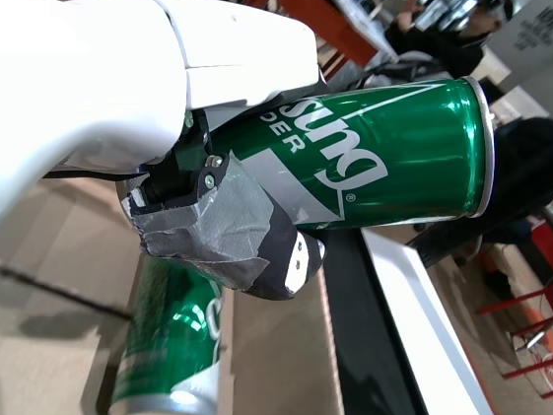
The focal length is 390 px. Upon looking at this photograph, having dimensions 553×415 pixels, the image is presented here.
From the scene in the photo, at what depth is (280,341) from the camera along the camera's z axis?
0.234m

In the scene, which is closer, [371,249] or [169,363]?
[169,363]

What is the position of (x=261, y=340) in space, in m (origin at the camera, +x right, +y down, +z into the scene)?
(-0.009, 0.085, 0.248)

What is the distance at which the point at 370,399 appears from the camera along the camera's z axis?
33.4cm

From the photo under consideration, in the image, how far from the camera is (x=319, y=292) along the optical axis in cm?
23.1

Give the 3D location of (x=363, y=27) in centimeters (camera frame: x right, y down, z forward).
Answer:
(26.3, -54.7, 117.2)

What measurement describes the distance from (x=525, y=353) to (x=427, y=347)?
301.9 centimetres

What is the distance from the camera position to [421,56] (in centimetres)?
171.3

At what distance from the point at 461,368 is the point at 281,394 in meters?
0.376

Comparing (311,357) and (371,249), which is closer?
(311,357)

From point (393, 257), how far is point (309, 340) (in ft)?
1.174

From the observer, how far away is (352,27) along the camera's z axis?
113.1 cm

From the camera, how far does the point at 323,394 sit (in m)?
0.190

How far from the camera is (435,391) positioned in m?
0.410

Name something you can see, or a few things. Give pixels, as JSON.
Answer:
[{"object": "green can", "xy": [393, 158]}]

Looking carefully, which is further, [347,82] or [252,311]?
[347,82]

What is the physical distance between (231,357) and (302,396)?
0.258ft

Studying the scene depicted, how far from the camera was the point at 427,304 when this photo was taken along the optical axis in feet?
1.740
